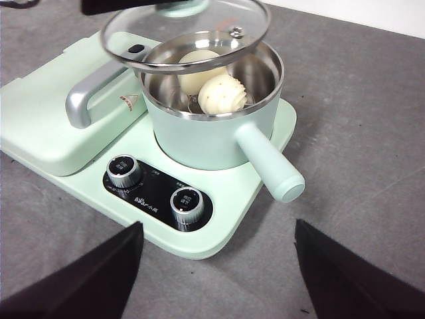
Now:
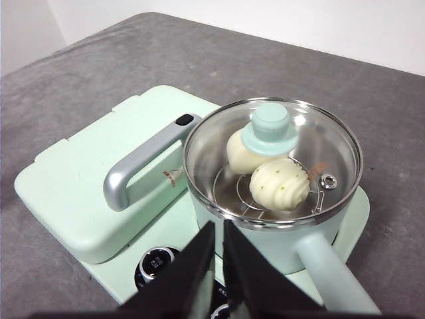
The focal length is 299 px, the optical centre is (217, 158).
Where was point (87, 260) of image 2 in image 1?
[56, 173]
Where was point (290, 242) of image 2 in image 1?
[230, 132]
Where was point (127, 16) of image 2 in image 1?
out of view
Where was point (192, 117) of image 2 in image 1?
[143, 47]
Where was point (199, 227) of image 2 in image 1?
[157, 141]
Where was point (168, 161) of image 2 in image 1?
[124, 88]
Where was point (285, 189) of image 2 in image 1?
[226, 97]
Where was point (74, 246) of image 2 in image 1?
[43, 159]
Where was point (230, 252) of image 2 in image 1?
on the gripper
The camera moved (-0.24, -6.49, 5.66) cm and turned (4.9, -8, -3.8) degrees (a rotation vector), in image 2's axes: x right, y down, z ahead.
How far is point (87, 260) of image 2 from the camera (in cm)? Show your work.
In image 1: (56, 173)
Lens distortion: small
Without the rotation = (56, 173) rotated by (-4.9, 8, 3.8) degrees = (104, 188)
Shift in y = 188 - 260 = -72 px
Pixels from centre = 188 - 158 = 30 px
Depth = (focal length * move down - pixels from centre * move ahead) / shift = (299 * (-6.49) - 30 * 5.66) / (-72) = (-1940.51 - 169.8) / (-72) = -2110.31 / (-72) = 29.3 cm
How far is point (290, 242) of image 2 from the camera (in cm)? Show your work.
In image 1: (230, 132)
Lens distortion: small
Without the rotation = (230, 132) rotated by (-4.9, 8, 3.8) degrees = (273, 160)
Shift in y = 160 - 242 = -82 px
Pixels from centre = 160 - 158 = 2 px
Depth = (focal length * move down - pixels from centre * move ahead) / shift = (299 * (-6.49) - 2 * 5.66) / (-82) = (-1940.51 - 11.32) / (-82) = -1951.83 / (-82) = 23.8 cm
